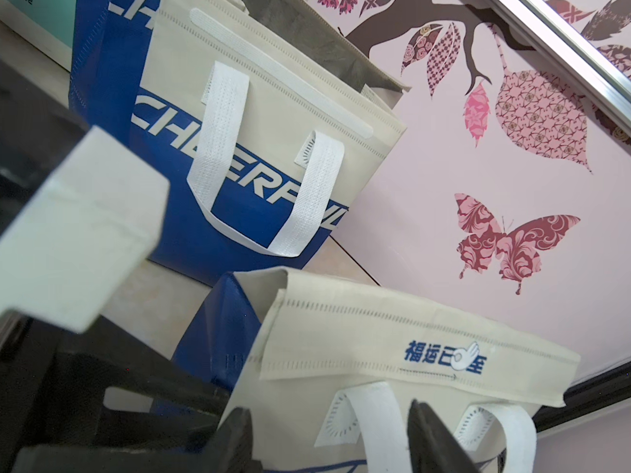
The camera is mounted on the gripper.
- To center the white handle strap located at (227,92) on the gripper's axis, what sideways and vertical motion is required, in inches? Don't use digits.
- three inches to the left, then three inches up
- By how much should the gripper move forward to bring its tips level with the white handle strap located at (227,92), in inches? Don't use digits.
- eight inches
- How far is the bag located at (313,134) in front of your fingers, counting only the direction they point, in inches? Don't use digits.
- nine inches
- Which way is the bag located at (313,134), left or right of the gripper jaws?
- left
